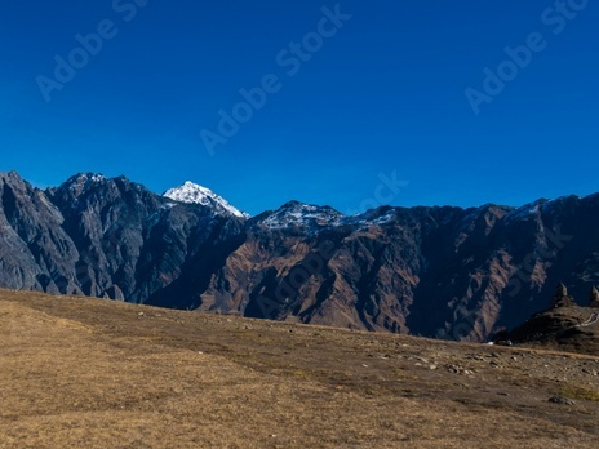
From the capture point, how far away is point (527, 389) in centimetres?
2457

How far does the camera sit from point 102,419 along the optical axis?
54.5 ft

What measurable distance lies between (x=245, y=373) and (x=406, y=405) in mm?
6580

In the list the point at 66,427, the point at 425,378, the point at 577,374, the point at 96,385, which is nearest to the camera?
the point at 66,427

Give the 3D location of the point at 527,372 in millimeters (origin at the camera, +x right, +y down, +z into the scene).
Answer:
(9615, 6548, 29418)

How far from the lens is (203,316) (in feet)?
157

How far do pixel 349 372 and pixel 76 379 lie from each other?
10.7m

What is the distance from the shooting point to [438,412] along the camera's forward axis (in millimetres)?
19178

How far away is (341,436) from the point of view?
16.3 m

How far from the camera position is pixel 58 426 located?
1583cm

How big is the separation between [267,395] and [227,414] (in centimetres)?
272

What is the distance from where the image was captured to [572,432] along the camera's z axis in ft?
57.9

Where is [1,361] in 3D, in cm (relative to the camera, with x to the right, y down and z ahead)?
(-1170, 542, 2332)

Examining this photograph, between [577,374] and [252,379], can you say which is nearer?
[252,379]

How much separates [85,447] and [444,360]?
20.7m

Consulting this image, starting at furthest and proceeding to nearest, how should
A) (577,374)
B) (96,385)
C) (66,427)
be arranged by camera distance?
(577,374) > (96,385) > (66,427)

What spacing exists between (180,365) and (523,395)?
12.2 meters

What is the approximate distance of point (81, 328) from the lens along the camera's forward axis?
34009mm

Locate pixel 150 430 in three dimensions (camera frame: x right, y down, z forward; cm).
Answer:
(-389, 541, 1595)

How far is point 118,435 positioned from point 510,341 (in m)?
66.3

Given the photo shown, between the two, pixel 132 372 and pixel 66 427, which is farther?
pixel 132 372

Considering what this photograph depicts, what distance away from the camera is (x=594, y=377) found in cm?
2959

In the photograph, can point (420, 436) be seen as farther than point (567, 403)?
No
